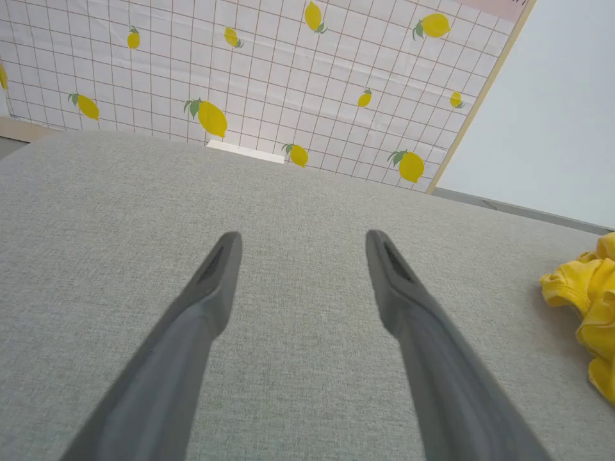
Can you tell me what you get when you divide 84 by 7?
Dividing 84 by 7 gives 12.
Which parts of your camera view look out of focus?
The gripper fingers close to the camera look blurry, while the surface beyond them is fairly sharp.
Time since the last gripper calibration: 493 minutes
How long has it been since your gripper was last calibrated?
It has been 493 minutes since the last gripper calibration.
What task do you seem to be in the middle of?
I may be about to handle the crumpled fabric at the side, but my gripper is open and empty so the task isn't certain.
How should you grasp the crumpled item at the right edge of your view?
Pinch a raised fold gently
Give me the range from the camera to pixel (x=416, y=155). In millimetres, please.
approx. 933mm
